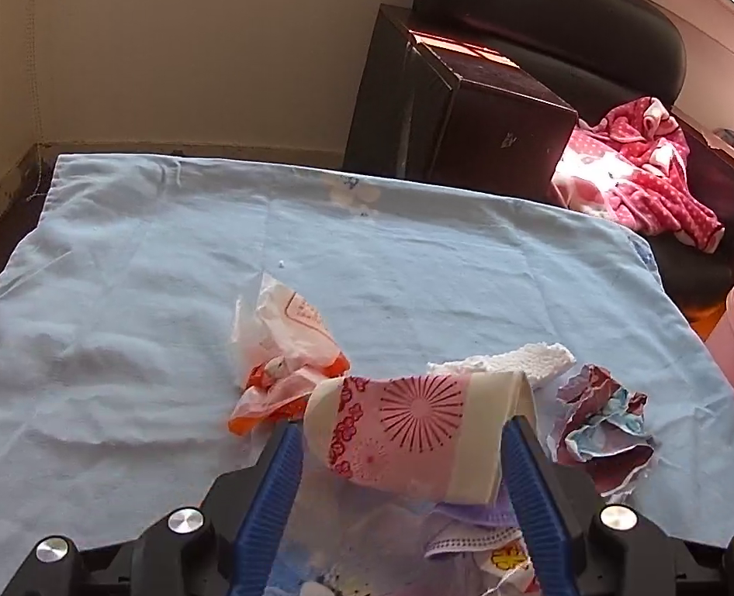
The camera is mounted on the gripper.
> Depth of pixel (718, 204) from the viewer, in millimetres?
843 mm, roughly.
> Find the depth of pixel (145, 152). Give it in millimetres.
Approximately 1252 mm.
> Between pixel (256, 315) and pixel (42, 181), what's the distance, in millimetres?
Around 1341 mm.
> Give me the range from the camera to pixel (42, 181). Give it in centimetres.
It's about 114.0 cm away.
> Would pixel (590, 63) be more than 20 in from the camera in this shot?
yes
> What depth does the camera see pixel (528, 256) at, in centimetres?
Maybe 38.4 cm.
